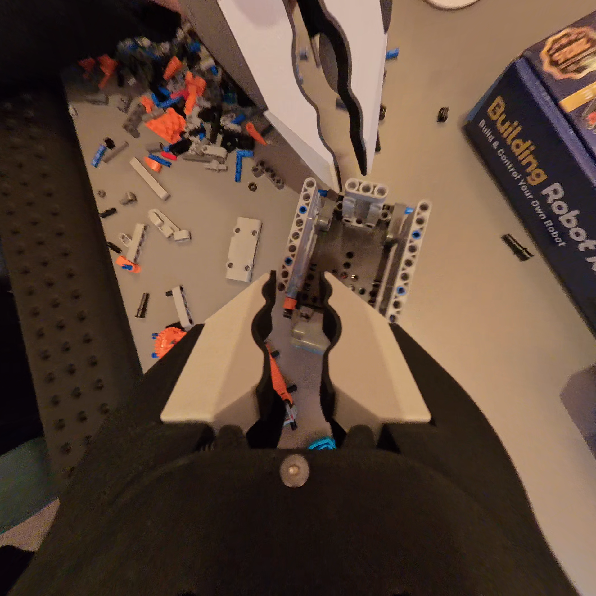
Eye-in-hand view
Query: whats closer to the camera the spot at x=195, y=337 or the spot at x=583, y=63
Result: The spot at x=195, y=337.
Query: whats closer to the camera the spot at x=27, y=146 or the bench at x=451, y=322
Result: The bench at x=451, y=322.
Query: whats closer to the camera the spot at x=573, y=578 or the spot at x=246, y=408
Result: The spot at x=246, y=408.
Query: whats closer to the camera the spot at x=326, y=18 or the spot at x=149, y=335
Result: The spot at x=326, y=18.
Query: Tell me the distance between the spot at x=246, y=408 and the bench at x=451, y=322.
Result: ~18.9 centimeters.
